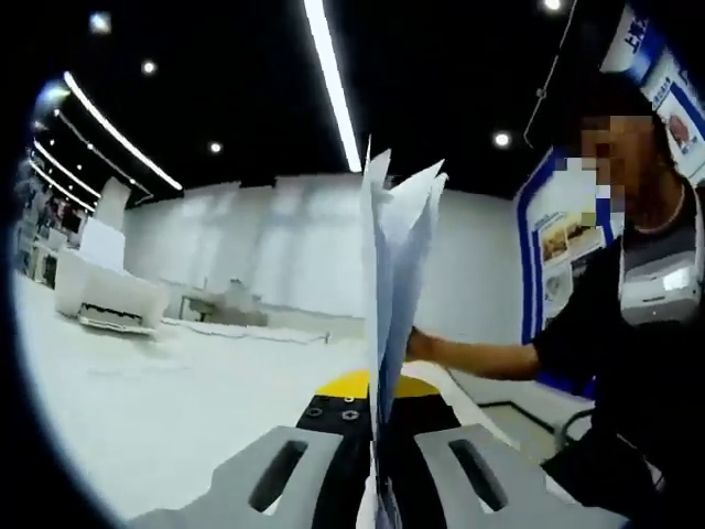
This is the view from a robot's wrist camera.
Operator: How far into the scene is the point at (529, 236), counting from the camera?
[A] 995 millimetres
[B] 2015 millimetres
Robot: B
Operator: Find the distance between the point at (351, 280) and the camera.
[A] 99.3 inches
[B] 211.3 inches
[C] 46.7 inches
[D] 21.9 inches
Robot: A
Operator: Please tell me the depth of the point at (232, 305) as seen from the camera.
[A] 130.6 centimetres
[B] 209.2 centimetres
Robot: B
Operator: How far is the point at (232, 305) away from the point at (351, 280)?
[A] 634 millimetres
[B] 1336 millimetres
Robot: B
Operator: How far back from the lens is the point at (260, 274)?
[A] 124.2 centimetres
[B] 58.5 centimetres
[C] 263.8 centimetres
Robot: C
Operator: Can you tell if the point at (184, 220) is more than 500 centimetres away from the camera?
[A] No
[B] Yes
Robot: A
